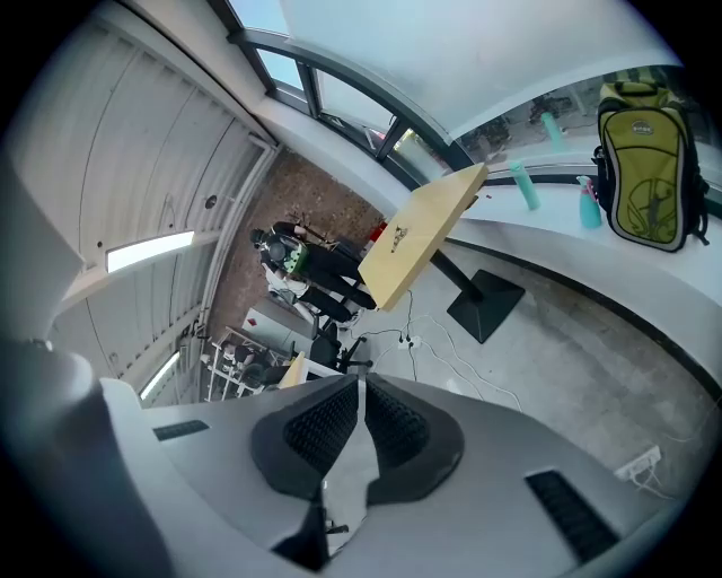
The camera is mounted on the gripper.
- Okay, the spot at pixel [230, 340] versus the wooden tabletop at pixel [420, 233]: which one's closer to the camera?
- The wooden tabletop at pixel [420, 233].
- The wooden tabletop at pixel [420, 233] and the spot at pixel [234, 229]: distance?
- 3.33 m.
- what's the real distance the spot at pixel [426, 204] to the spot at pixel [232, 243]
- 3.57 m.
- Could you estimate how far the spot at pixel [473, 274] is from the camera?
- 1.14 m.
